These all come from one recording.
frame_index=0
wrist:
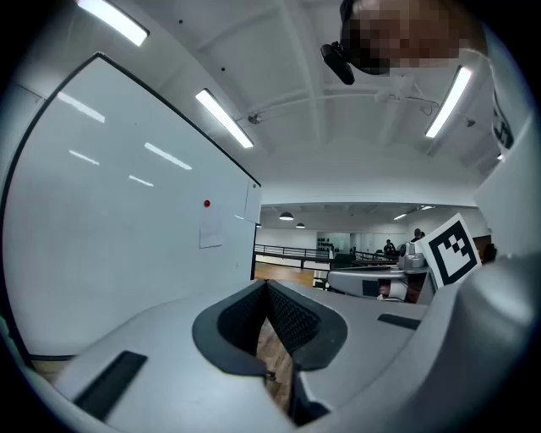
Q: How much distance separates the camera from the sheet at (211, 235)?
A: Maybe 547 millimeters.
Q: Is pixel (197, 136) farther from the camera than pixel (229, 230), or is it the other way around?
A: Probably pixel (229, 230).
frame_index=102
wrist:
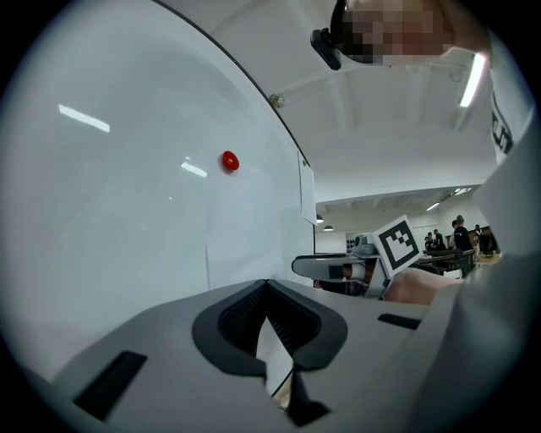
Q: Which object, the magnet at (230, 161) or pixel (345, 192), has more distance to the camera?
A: That would be pixel (345, 192).
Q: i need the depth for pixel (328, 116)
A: 1882 millimeters.
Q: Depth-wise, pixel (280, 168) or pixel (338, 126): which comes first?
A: Pixel (280, 168) is the nearer one.
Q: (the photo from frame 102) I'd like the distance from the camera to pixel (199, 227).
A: It's roughly 126 millimeters from the lens.
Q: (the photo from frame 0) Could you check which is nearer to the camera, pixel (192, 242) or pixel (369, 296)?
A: Pixel (369, 296) is closer to the camera.
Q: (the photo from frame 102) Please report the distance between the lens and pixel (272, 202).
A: Close to 263 millimeters.
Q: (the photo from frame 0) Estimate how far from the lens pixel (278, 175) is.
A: Approximately 3299 millimeters.
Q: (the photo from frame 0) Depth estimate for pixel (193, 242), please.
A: 455 millimeters, roughly.
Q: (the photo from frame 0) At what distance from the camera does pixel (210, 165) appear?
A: Looks like 533 millimeters.
